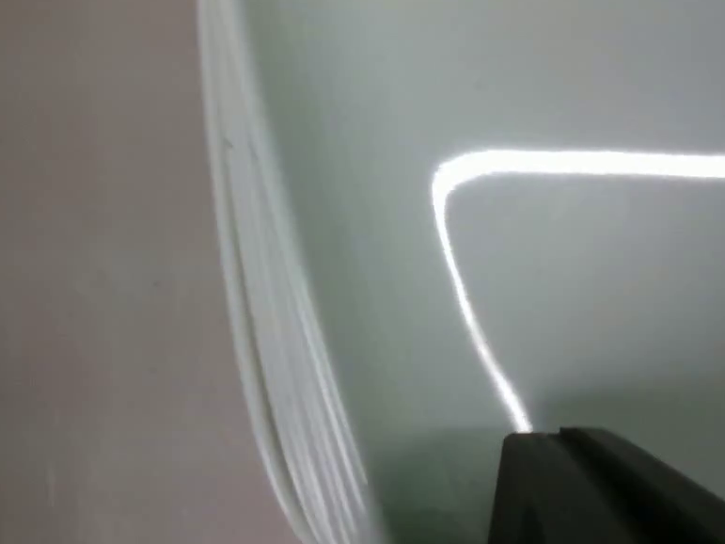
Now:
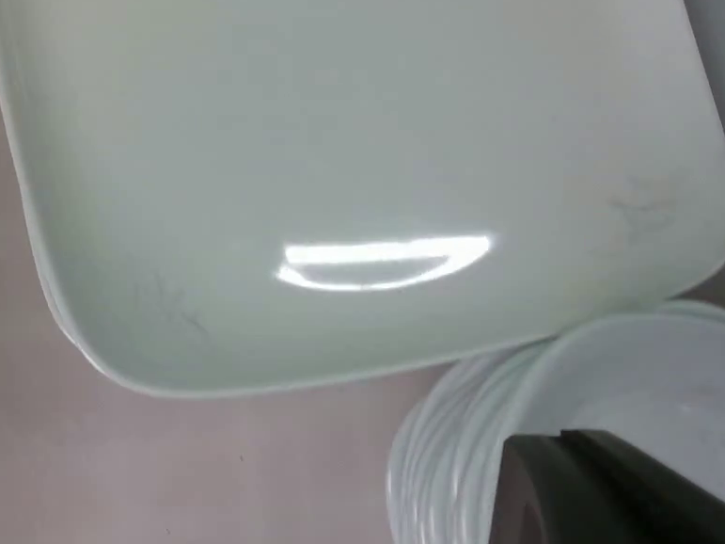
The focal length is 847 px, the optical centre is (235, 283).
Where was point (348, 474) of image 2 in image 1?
out of view
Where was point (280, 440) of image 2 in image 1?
out of view
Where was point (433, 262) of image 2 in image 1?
out of view
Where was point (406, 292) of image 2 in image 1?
out of view
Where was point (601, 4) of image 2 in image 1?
out of view
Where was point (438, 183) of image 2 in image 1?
out of view
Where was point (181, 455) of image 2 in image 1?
out of view
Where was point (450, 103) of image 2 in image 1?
out of view
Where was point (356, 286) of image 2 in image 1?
out of view
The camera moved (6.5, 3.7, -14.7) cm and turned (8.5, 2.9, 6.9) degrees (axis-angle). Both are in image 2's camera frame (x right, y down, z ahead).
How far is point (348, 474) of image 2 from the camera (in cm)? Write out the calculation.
Same point in image 1: out of view, so can't triangulate
Depth by eye ≈ 32.5 cm
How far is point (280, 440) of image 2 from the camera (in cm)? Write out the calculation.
Same point in image 1: out of view, so can't triangulate
Depth by eye ≈ 32.3 cm
